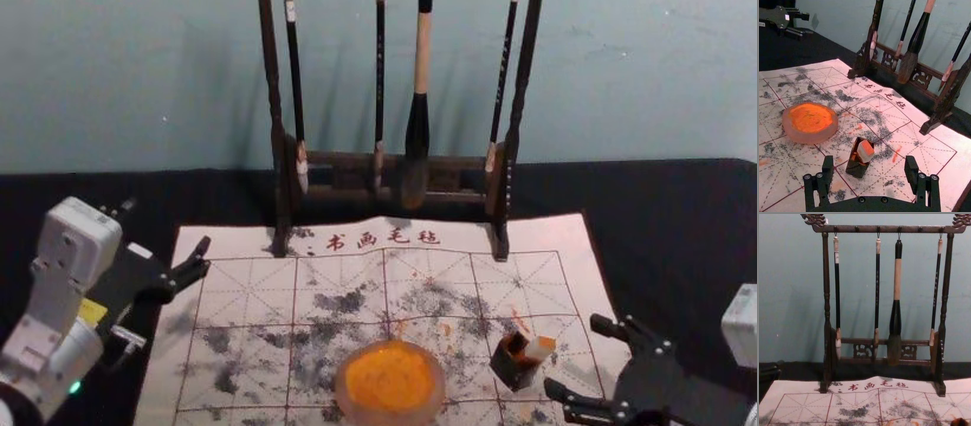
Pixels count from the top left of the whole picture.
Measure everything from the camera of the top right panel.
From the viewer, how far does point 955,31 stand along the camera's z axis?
41.0 centimetres

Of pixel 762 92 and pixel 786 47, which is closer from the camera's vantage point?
pixel 762 92

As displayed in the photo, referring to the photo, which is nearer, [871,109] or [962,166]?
[962,166]

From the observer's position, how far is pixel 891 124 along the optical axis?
345mm

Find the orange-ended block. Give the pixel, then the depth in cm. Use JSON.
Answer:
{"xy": [865, 151], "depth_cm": 19.1}

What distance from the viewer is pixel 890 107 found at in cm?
38.5

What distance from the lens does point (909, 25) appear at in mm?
488

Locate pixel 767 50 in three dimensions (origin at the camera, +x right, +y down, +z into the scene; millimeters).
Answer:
(-316, -181, 550)

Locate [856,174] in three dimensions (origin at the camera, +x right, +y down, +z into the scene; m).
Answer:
(-0.011, 0.093, 0.235)

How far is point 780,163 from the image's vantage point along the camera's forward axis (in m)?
0.237

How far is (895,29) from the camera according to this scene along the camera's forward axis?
527mm

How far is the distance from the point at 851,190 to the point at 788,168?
0.090m

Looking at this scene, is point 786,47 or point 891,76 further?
point 786,47

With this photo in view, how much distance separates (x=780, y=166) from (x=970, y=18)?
1.532ft

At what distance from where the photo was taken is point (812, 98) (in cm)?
37.8

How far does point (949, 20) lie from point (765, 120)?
1.489 ft

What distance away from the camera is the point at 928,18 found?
12.30 inches

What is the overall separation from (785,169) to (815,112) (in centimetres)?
11.6
